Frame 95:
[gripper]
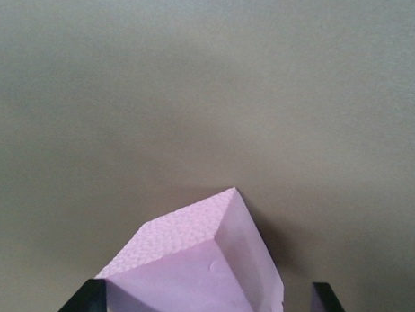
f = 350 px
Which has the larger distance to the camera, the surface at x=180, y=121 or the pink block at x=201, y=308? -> surface at x=180, y=121
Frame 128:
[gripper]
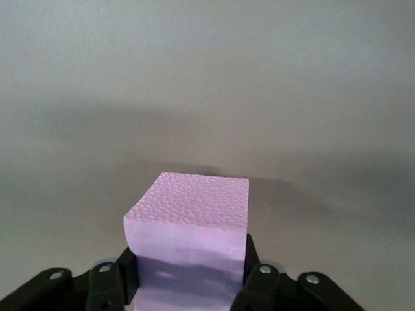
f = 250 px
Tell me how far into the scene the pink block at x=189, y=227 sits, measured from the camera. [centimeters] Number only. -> 11.4
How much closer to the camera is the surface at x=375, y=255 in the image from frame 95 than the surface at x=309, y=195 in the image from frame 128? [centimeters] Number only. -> 4.1
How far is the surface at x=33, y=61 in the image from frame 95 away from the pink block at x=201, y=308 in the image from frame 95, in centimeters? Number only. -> 15.2
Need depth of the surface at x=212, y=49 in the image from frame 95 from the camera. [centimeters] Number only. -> 17.0
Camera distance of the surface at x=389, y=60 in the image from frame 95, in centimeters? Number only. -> 15.3
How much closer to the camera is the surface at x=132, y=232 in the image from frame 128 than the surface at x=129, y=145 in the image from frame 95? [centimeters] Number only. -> 7.1
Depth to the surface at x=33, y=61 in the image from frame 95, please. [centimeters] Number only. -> 19.1
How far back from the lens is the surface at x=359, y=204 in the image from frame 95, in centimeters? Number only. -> 17.1
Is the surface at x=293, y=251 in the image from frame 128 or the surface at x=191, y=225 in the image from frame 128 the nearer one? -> surface at x=191, y=225 in the image from frame 128
